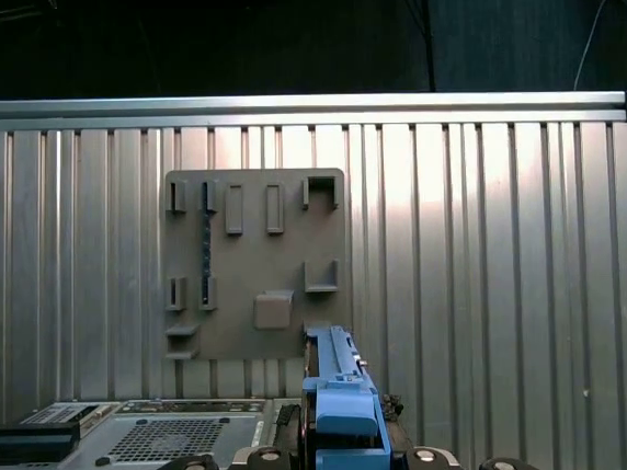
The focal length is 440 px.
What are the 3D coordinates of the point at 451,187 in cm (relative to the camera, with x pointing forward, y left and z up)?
(51.1, -16.2, 5.5)

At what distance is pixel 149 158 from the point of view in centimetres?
50.6

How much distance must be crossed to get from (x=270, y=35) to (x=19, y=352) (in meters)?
1.127

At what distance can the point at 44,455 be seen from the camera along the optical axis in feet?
1.122

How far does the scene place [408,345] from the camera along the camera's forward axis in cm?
50.1

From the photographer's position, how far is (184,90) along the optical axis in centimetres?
130.4

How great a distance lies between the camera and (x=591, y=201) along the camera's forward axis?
0.513 m

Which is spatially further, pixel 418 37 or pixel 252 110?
pixel 418 37

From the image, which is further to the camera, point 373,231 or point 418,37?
point 418,37

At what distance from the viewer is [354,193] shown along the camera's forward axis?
509 mm

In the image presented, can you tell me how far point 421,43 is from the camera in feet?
4.334

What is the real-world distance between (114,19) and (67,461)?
4.413 ft

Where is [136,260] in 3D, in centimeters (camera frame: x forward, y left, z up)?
(50.0, 20.5, -2.9)

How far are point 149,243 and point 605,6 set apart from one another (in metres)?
1.575

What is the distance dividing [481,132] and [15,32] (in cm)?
139.7

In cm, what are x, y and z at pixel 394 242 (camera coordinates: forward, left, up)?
(50.7, -9.4, -0.9)

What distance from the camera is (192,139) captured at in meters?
0.508

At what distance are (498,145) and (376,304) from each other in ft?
0.778

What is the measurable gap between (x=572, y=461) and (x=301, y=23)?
1269 mm

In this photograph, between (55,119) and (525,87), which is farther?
(525,87)

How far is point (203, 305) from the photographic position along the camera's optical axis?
471 mm

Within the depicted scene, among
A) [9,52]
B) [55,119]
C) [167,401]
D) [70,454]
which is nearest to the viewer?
[70,454]

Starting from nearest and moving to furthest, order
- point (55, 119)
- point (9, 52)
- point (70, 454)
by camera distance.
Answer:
point (70, 454) → point (55, 119) → point (9, 52)
